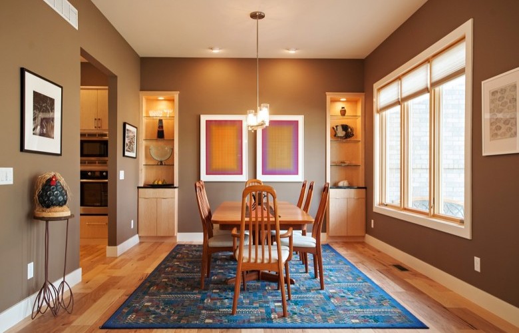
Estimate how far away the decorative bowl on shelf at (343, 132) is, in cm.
572.7
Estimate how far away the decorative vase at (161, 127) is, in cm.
568.4
